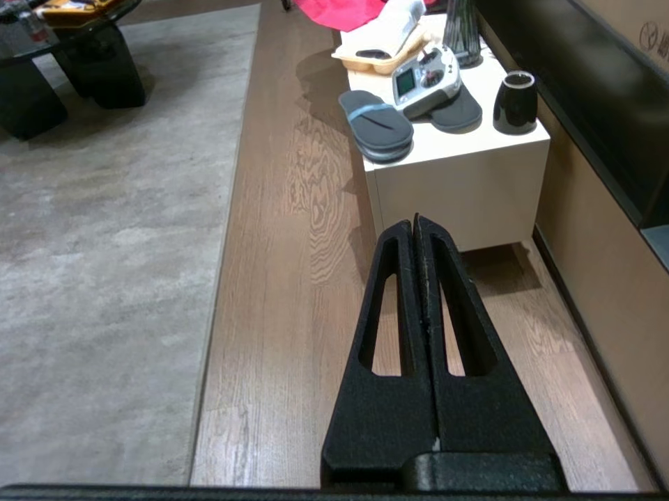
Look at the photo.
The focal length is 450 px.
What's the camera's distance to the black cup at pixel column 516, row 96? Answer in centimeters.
90
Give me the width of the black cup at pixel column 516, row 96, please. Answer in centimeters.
8
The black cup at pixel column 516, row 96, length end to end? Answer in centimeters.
13
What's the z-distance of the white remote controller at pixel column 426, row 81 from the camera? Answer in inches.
39
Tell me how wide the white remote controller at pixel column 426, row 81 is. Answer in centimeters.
15
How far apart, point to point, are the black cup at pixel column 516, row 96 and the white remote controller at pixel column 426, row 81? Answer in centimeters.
20
